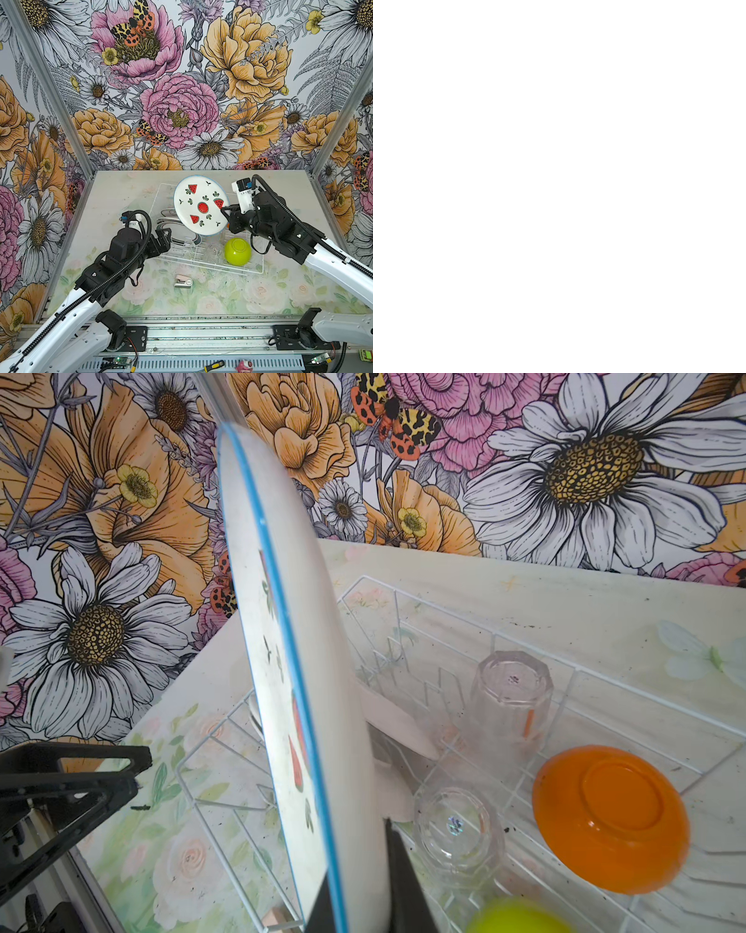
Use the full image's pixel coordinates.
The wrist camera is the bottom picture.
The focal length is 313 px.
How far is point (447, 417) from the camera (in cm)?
44.6
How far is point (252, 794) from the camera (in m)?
0.438
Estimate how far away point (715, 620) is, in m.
0.382
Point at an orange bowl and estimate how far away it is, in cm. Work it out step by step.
Pixel: (611, 817)
Edges: (579, 876), (643, 759)
Apparent span = sqrt((643 - 579)**2 + (876 - 759)**2) = 133 px
Real span ~ 10.6 cm
Depth = focal length * real span / apparent span = 313 * 10.6 / 133 = 24.9 cm
